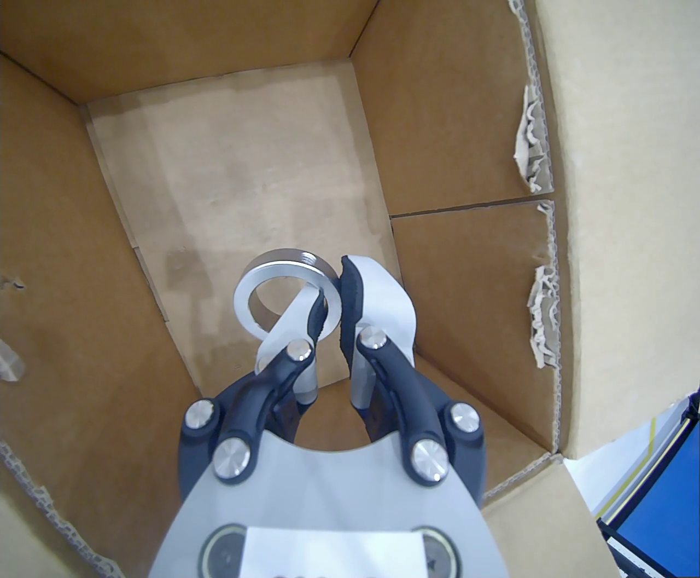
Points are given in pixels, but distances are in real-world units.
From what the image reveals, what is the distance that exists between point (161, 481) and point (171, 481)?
0.036 feet

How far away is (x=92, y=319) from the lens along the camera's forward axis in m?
0.14

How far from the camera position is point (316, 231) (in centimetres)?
23.8

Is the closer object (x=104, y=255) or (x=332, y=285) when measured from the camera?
(x=332, y=285)

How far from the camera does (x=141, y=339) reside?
0.18 meters

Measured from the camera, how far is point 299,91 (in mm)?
215

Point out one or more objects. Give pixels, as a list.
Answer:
- metal ring (243, 307)

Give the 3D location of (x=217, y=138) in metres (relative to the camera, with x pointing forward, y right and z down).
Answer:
(0.206, -0.095, -0.113)

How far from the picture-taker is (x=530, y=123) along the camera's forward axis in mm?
104

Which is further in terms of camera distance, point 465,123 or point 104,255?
point 104,255

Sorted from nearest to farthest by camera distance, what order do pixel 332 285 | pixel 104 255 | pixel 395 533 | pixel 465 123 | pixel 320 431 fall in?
1. pixel 395 533
2. pixel 332 285
3. pixel 465 123
4. pixel 104 255
5. pixel 320 431

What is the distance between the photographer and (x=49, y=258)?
0.12m

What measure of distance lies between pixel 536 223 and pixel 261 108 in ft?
0.70

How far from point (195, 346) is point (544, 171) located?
26.7 cm

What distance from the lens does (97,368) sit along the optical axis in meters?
0.13

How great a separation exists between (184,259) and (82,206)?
0.07 m

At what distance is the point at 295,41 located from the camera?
180mm

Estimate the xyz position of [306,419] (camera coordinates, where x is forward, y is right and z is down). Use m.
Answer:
(0.243, -0.029, 0.130)
